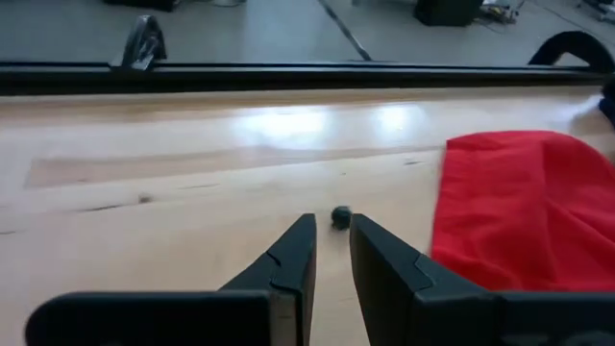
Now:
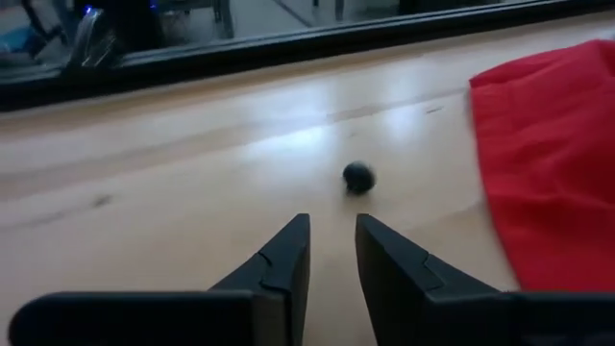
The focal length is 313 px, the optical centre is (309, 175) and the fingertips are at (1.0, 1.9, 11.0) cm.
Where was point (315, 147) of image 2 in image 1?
[312, 180]
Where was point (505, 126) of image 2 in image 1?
[461, 193]
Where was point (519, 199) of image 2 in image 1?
[452, 256]
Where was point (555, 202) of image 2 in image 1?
[475, 265]
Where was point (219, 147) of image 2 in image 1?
[236, 166]
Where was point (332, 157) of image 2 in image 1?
[324, 192]
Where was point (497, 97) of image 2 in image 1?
[463, 164]
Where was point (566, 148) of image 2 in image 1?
[497, 225]
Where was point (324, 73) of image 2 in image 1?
[328, 106]
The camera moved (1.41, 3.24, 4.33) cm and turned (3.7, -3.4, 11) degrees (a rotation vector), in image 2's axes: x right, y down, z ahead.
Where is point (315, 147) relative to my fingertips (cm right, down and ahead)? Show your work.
Same point in image 1: (312, 180)
Lens distortion: small
Without the rotation = (312, 180) rotated by (-3.7, 3.4, -11) degrees = (333, 198)
Disparity in y = 198 - 147 = 51 px
Pixels from centre = 198 - 175 = 23 px
Depth = (focal length * move down - pixels from centre * move ahead) / disparity = (313 * 3.24 - 23 * 4.33) / 51 = (1014.12 - 99.59) / 51 = 914.53 / 51 = 17.9 cm
Right of the camera = (x - centre x) * depth / focal length = (315 - 309) * 17.9 / 313 = 0.3 cm
Down from the camera = (y - centre y) * depth / focal length = (147 - 175) * 17.9 / 313 = -1.6 cm
Offset = (right, down, depth) - fingertips = (0.3, -1.6, 17.9) - (1.0, 1.9, 11.0) = (-0.7, -3.5, 6.9) cm
Is that point where the fingertips would close? no
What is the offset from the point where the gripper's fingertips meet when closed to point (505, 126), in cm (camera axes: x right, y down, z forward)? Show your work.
Same point in image 1: (461, 193)
Lens distortion: small
Without the rotation = (461, 193) rotated by (-3.7, 3.4, -11) degrees = (488, 182)
Disparity in y = 182 - 126 = 56 px
Pixels from centre = 182 - 175 = 7 px
Depth = (focal length * move down - pixels from centre * move ahead) / disparity = (313 * 3.24 - 7 * 4.33) / 56 = (1014.12 - 30.31) / 56 = 983.81 / 56 = 17.6 cm
Right of the camera ≈ 11.2 cm
Down from the camera ≈ -2.8 cm
Offset = (right, down, depth) - fingertips = (11.2, -2.8, 17.6) - (1.0, 1.9, 11.0) = (10.2, -4.7, 6.6) cm
Is that point where the fingertips would close? no
